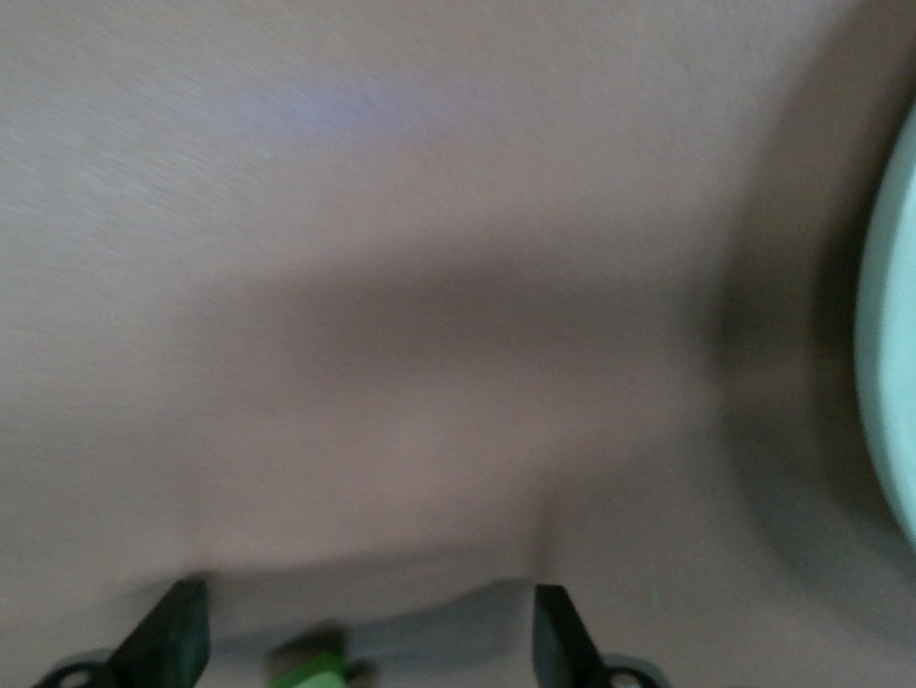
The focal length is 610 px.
Does reaching the blue plate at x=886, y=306 mean moving the hand left or right?
Answer:
right
For the blue plate, give the up-or-down offset from the gripper's boresight in the wrist image.
Answer:
up 7.9 cm
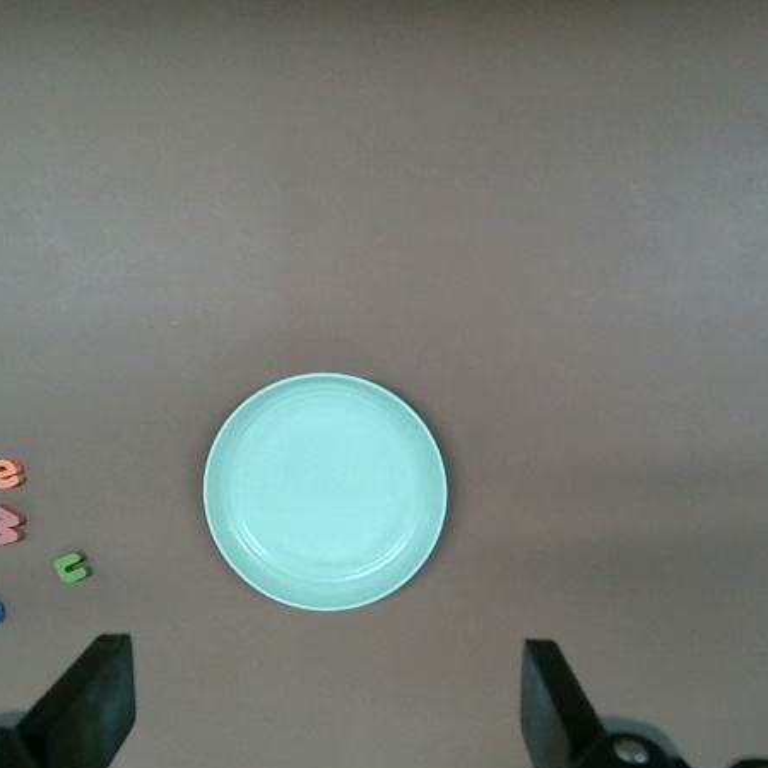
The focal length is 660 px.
Does reaching the blue plate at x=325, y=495 mean moving the hand left or right?
Answer:
left
